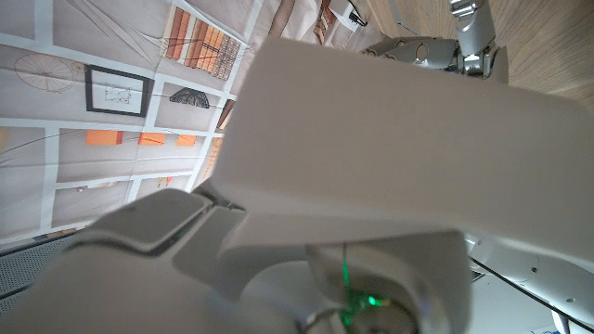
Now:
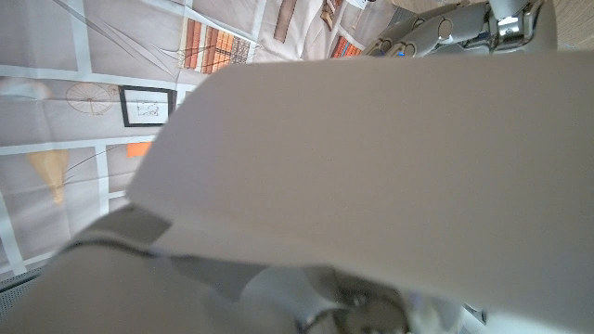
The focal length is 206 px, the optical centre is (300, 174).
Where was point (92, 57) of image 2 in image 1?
[55, 27]
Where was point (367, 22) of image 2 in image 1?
[356, 44]
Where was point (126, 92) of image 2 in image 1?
[93, 72]
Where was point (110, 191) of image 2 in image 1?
[59, 181]
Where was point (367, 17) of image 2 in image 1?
[356, 39]
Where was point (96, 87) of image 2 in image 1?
[55, 61]
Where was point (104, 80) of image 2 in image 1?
[67, 55]
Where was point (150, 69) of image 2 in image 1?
[126, 52]
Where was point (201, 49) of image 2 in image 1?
[187, 41]
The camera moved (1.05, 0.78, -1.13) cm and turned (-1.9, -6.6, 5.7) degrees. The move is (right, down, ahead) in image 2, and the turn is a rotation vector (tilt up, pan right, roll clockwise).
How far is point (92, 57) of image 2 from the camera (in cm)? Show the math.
In image 1: (55, 27)
Lens distortion: small, but non-square pixels can throw off triangulation
Depth ≈ 39.0 cm
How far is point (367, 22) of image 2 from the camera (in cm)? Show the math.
In image 1: (356, 44)
Lens distortion: small, but non-square pixels can throw off triangulation
Depth ≈ 91.2 cm
